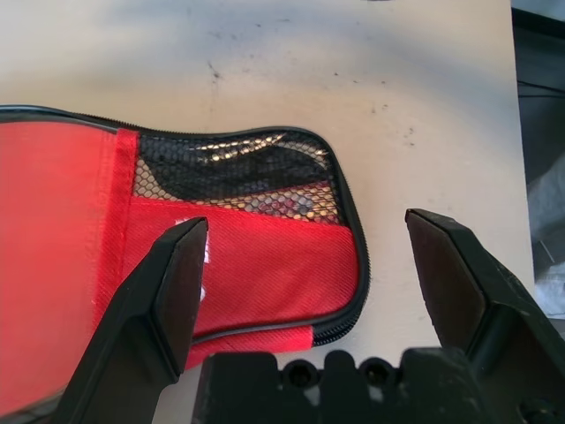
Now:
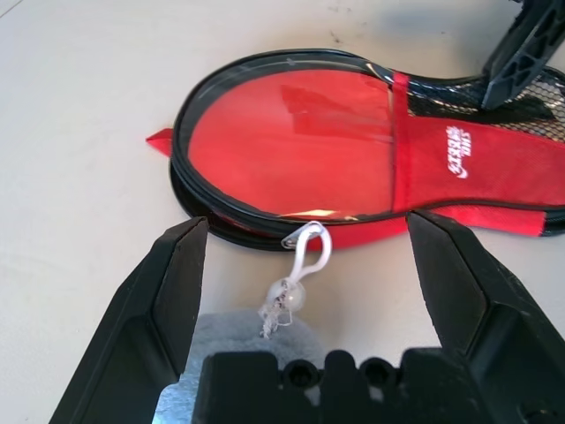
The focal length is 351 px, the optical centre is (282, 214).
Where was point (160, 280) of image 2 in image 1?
on the gripper
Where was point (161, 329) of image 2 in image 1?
on the gripper
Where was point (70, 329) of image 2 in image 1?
out of view
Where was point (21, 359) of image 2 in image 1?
out of view
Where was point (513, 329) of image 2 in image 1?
on the gripper
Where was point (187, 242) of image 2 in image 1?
on the gripper
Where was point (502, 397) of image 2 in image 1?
on the gripper
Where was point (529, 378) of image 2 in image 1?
on the gripper
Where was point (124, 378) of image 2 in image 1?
on the gripper
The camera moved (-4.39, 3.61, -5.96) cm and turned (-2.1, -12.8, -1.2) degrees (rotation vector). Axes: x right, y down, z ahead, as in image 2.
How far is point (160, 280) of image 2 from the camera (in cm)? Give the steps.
In image 1: it moves with the camera, so can't triangulate
Estimated depth ≈ 8.6 cm
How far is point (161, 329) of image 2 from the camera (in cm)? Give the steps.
In image 1: it moves with the camera, so can't triangulate
Estimated depth ≈ 8.1 cm
